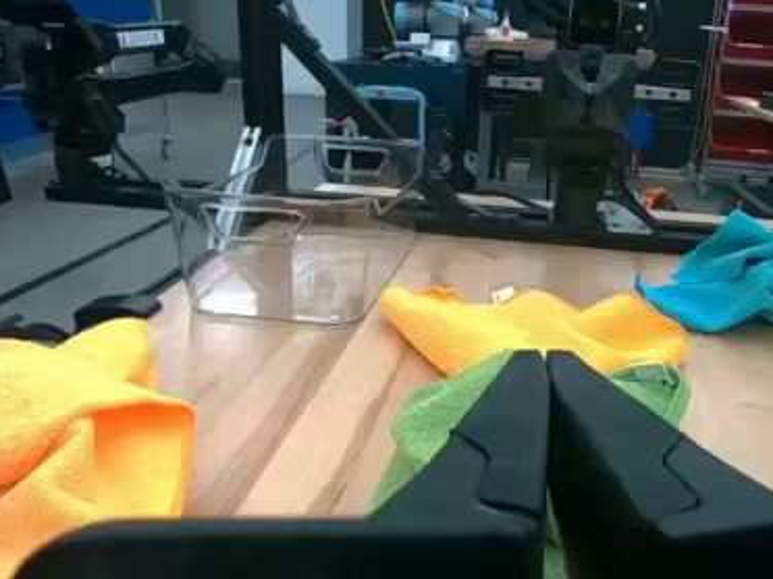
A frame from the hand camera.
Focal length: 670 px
Is the yellow-orange towel seen at <574, 331> less than 10 inches from where the fingers end? (Y/N)
N.
vertical offset, wrist-cam image, gripper line to the green towel seen at <435, 409>
Estimate: 4.7 inches down.
Sideways distance, fingertips to the green towel seen at <435, 409>?
About 1.3 inches to the left, I think.
Checking: how far is the green towel seen at <435, 409> from my camera right now?
I'd say 12.3 inches.
